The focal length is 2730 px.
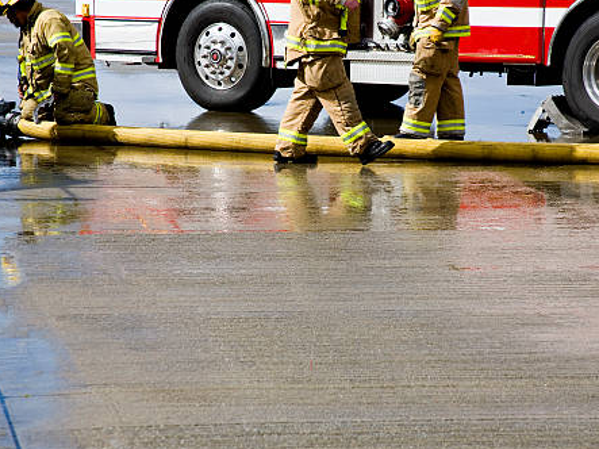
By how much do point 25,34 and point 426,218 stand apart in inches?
262

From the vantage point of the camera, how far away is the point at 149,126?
22372 mm

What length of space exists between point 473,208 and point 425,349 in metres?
5.57

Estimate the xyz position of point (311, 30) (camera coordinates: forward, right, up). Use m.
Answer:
(17.85, 0.08, 1.27)

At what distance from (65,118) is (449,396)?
39.5ft

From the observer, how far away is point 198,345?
9.49 m

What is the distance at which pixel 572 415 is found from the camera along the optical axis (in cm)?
813

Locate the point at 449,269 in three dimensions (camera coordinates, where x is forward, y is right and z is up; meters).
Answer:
(11.95, 0.66, -0.20)

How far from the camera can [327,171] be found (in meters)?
17.7

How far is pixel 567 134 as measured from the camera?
70.5 feet

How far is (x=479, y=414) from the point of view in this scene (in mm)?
8143

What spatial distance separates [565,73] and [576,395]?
492 inches

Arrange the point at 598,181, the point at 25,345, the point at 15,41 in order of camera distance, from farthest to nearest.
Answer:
the point at 15,41 → the point at 598,181 → the point at 25,345

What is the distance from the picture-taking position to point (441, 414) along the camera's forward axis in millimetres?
8135

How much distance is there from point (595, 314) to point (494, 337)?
796 mm

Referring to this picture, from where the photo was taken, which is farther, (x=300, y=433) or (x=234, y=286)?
(x=234, y=286)

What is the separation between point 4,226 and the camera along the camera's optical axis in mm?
13610

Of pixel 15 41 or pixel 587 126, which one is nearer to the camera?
pixel 587 126

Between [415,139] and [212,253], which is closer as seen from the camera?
[212,253]

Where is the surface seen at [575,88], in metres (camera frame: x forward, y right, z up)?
(20.84, 2.11, 1.04)

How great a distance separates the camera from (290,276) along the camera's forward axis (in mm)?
11634

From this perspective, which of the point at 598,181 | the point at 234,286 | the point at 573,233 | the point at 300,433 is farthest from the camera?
the point at 598,181

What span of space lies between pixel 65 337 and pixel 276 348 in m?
0.77
